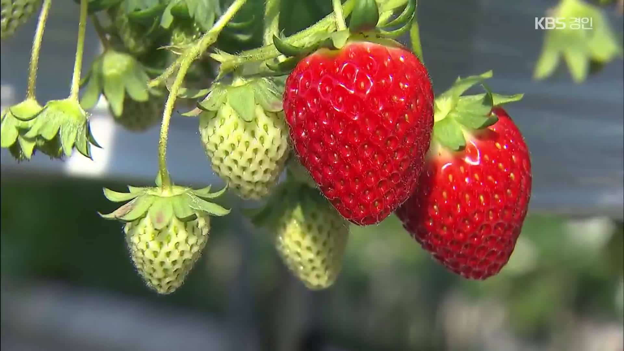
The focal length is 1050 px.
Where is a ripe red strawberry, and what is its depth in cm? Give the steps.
Pixel: (472, 199)
Edge pixels: (447, 266), (506, 113)
Apparent span = √((506 − 447)² + (266 − 113)²) = 164 px
Real span ≈ 4.3 cm
Distance = focal length × real span ÷ apparent span = 1050 × 4.3 ÷ 164 = 27.5 cm
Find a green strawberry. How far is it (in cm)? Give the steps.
Pixel: (165, 230)
Edge pixels: (163, 293), (166, 188)
Apparent span = √((166 − 163)² + (293 − 188)²) = 105 px
Real span ≈ 2.5 cm
Distance = focal length × real span ÷ apparent span = 1050 × 2.5 ÷ 105 = 25.0 cm
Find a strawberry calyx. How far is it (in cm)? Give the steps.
Pixel: (164, 203)
Edge pixels: (99, 214), (229, 210)
Apparent span = √((229 − 99)² + (214 − 210)²) = 130 px
Real span ≈ 3.1 cm
Distance = focal length × real span ÷ apparent span = 1050 × 3.1 ÷ 130 = 25.0 cm
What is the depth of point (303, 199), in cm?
28.3
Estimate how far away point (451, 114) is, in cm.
26.6
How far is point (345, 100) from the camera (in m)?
0.238
